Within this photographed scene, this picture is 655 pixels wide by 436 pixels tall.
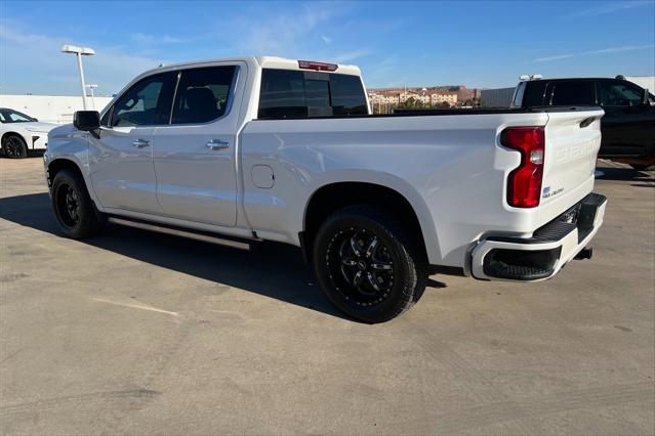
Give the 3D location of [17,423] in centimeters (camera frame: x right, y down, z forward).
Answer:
(-159, 106, 253)

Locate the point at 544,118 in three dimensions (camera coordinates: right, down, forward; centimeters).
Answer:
(119, -55, 270)

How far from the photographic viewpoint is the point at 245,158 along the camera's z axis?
3911 mm

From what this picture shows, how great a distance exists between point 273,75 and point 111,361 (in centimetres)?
259

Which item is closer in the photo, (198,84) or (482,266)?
(482,266)

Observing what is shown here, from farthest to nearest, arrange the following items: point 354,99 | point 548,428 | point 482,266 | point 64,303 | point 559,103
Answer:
1. point 559,103
2. point 354,99
3. point 64,303
4. point 482,266
5. point 548,428

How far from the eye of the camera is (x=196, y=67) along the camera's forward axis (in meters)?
4.53

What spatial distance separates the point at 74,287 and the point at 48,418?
2.07 metres

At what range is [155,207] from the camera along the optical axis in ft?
16.0

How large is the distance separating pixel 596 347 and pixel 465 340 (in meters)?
0.82

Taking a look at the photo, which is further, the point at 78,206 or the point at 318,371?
the point at 78,206

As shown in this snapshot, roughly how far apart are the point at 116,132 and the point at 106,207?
0.91m

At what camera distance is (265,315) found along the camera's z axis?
376 cm

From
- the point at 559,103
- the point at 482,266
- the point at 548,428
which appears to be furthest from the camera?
the point at 559,103

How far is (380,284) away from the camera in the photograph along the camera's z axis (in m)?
3.50

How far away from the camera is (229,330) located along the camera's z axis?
353 cm

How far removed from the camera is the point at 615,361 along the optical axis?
3020 millimetres

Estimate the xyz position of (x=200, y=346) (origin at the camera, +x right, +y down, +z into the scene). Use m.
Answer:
(-0.85, 0.86, 3.30)

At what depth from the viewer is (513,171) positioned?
2745 millimetres

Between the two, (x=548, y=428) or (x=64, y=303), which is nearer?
(x=548, y=428)

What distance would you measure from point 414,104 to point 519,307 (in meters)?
25.5

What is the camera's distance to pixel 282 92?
4.31 metres

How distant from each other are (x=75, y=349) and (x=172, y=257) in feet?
6.65
